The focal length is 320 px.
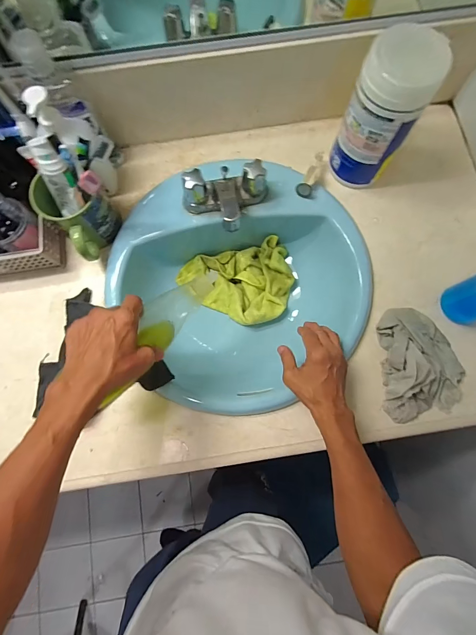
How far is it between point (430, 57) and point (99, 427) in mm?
714

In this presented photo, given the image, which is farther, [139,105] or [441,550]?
[441,550]

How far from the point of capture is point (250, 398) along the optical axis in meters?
0.524

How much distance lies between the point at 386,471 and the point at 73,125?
1.405m

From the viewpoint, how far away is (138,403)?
1.730ft

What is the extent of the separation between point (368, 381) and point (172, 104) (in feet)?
1.966

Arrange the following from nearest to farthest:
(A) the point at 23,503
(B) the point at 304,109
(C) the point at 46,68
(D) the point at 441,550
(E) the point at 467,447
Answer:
(A) the point at 23,503
(C) the point at 46,68
(B) the point at 304,109
(E) the point at 467,447
(D) the point at 441,550

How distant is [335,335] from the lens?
499 millimetres

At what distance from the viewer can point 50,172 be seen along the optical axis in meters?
0.442

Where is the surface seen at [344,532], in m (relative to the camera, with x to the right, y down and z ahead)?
(0.128, 0.259, 0.379)

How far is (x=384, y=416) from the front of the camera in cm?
51.7

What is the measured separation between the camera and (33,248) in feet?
1.735

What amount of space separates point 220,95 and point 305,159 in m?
0.191

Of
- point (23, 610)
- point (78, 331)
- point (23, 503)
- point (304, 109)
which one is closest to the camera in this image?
point (23, 503)

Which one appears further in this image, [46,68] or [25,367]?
[25,367]

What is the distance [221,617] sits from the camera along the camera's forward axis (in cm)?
29.5

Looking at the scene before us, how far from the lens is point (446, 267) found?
22.52 inches

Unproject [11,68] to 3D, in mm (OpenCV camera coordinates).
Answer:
(-331, -363, 461)

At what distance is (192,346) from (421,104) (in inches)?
21.03

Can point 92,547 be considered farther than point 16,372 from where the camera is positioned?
Yes

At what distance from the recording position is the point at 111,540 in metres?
1.228

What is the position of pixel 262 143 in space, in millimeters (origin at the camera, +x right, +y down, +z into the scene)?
(48, -343, 624)

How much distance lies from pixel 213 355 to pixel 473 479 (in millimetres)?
704
